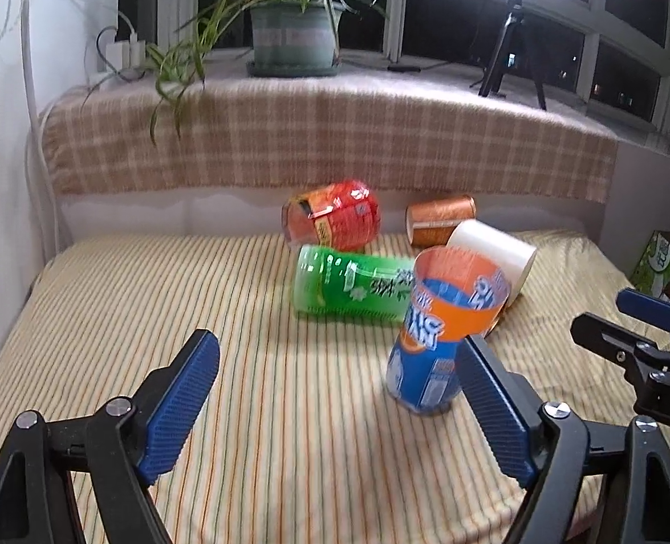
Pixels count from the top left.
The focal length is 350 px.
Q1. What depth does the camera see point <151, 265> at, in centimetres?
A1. 39 centimetres

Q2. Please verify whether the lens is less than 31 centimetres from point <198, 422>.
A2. yes

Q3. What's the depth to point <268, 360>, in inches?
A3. 12 inches

